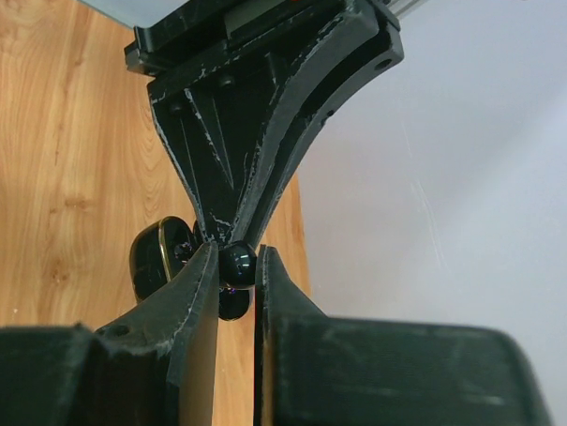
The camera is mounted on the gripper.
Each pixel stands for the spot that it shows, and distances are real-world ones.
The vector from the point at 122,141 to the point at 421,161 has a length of 45.0 cm.
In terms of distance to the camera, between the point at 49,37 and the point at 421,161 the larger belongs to the point at 421,161.
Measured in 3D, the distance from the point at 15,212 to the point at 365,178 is 52.6 cm.
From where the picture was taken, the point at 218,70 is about 15.6 cm away.
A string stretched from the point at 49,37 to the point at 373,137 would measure 52.5 cm.
